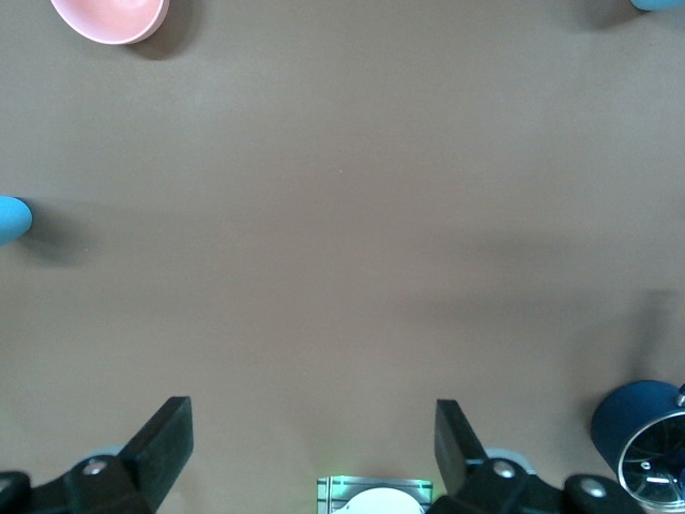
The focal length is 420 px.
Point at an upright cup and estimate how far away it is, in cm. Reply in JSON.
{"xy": [11, 218], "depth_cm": 54.3}
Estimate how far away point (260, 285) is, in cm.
60.6
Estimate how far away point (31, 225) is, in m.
0.589
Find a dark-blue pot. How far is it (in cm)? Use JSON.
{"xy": [637, 435], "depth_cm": 56.3}
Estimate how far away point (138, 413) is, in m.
0.676
